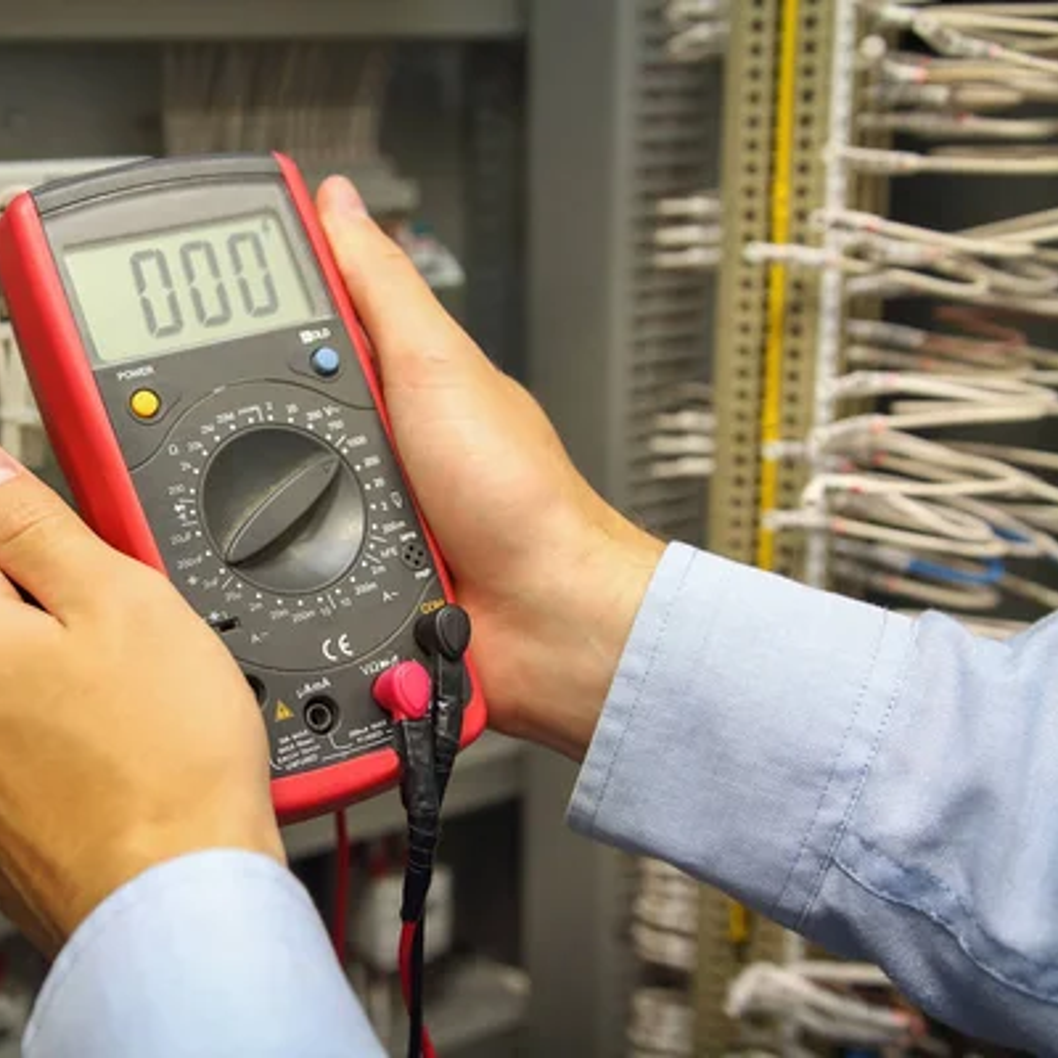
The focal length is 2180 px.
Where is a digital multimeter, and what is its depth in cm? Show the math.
Pixel: (231, 437)
Endpoints: (109, 173), (390, 781)
Apparent size = sqrt((390 - 109)^2 + (781 - 173)^2) = 670 px
Physical size ≈ 19.2 cm
Depth = focal length * physical size / apparent size = 2180 * 19.2 / 670 = 62.5 cm
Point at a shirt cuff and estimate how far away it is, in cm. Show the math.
Pixel: (741, 728)
Endpoints: (689, 871), (794, 583)
Apparent size = sqrt((794 - 689)^2 + (871 - 583)^2) = 307 px
Physical size ≈ 9.0 cm
Depth = focal length * physical size / apparent size = 2180 * 9.0 / 307 = 63.9 cm
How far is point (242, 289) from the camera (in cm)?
64.6
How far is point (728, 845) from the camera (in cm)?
63.8
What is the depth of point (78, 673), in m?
0.544
